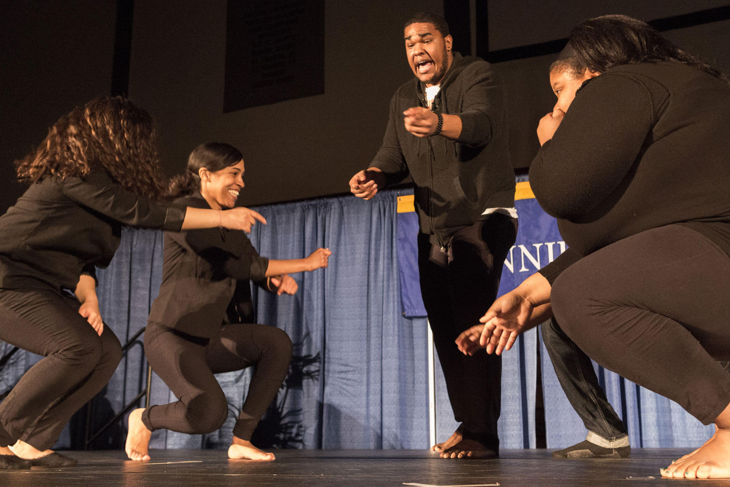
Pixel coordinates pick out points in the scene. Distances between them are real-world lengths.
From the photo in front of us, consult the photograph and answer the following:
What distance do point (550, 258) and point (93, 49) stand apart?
4905 mm

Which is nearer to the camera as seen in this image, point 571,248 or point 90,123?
point 571,248

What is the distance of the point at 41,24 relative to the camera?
22.3 ft

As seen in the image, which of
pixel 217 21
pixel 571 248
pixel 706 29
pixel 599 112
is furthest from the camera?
pixel 217 21

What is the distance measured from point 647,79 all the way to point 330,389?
410cm

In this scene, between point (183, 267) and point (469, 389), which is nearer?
point (469, 389)

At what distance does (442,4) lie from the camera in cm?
517

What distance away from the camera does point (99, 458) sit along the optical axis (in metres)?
2.75

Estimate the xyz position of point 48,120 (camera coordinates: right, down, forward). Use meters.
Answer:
(-3.10, -1.20, 6.50)

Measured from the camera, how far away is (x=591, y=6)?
4.52 meters

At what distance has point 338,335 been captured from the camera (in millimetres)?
5059

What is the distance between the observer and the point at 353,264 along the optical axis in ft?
17.0

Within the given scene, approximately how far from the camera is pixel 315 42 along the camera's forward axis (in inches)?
224

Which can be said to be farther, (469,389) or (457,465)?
(469,389)

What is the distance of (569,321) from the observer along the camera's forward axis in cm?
122

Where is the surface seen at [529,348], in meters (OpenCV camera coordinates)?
(1.11, 0.71, 4.45)

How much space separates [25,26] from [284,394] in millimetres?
4793

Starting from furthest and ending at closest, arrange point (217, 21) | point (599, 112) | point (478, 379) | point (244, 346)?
1. point (217, 21)
2. point (244, 346)
3. point (478, 379)
4. point (599, 112)

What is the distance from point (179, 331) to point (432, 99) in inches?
50.6

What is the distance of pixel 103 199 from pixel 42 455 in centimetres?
77

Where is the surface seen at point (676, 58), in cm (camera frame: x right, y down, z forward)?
(61, -36, 130)

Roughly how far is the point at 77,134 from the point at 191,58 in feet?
14.5

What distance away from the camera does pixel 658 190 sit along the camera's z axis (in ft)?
3.78
